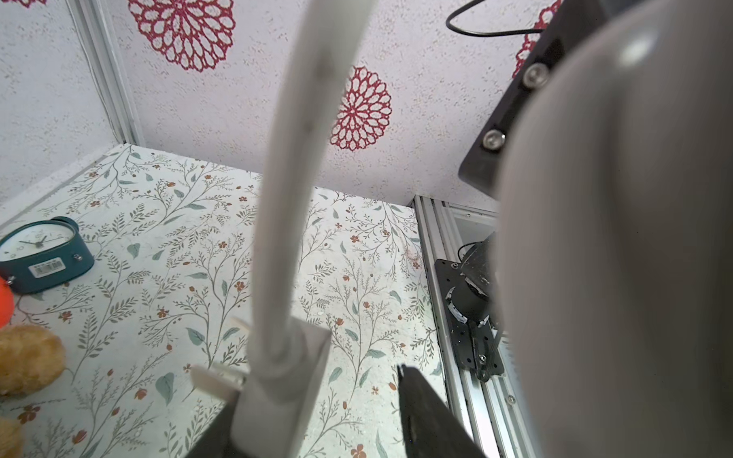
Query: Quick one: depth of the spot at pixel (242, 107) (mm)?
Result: 599 millimetres.
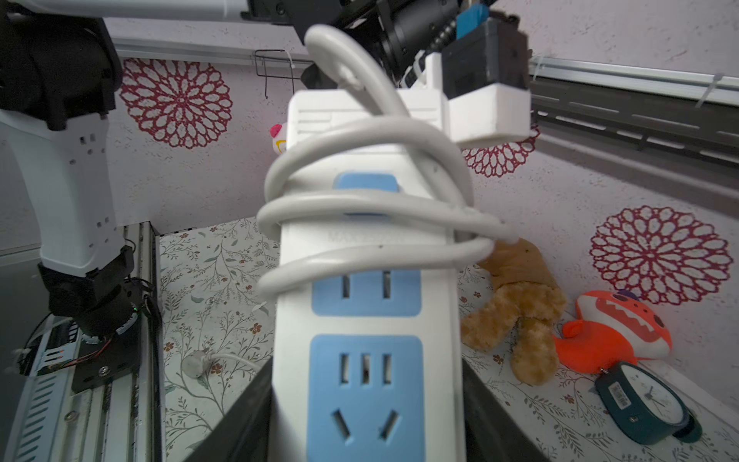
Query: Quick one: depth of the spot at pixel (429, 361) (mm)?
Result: 75 millimetres.
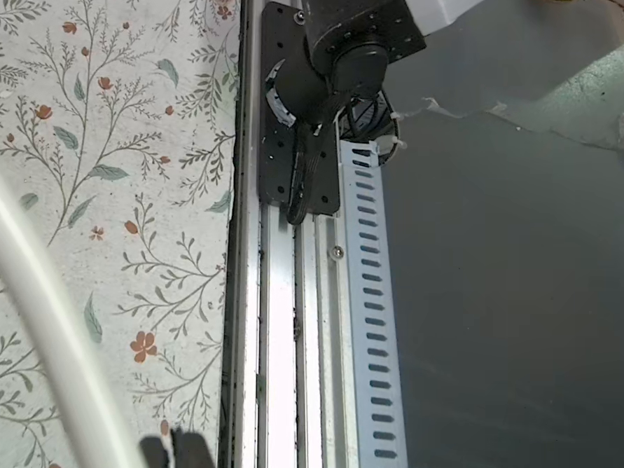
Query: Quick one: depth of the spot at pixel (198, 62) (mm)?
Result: 398 millimetres.
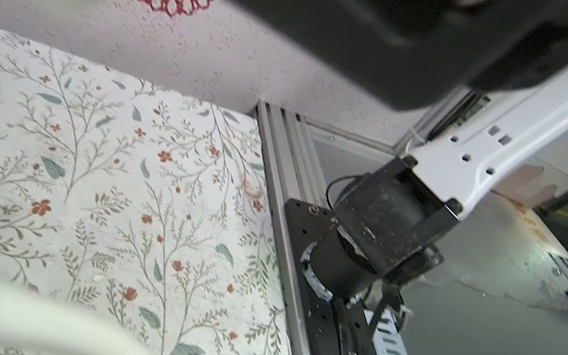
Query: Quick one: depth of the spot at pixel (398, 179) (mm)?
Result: 344 millimetres.
